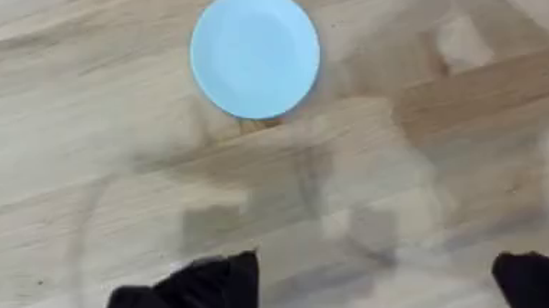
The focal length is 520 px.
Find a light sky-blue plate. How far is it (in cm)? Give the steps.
Pixel: (254, 35)
Opposite edges: (190, 53), (319, 53)
Size in pixels = 319 - 190 = 129 px
Real size ~ 11.4 cm
Depth = focal length * real size / size in pixels = 520 * 11.4 / 129 = 46.0 cm
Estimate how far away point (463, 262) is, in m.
0.499
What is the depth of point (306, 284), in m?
0.489
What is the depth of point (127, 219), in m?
0.474
